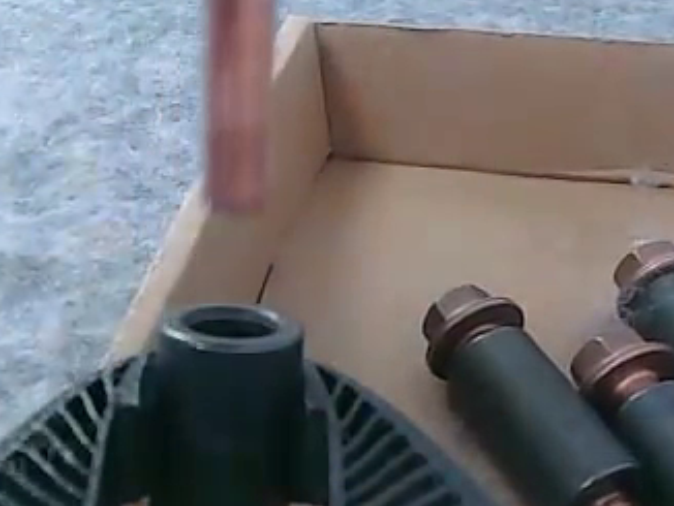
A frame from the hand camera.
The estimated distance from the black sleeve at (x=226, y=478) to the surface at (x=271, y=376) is 1.4 cm.
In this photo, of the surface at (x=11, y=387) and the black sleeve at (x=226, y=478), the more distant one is the surface at (x=11, y=387).
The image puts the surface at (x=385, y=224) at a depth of 22.3 cm.
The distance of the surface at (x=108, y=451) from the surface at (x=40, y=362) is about 9.2 cm.
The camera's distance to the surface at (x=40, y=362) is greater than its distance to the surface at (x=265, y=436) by 7.5 cm.
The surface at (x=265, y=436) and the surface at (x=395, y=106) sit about 12.6 cm from each other.
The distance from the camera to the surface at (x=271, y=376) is 11.7 cm.
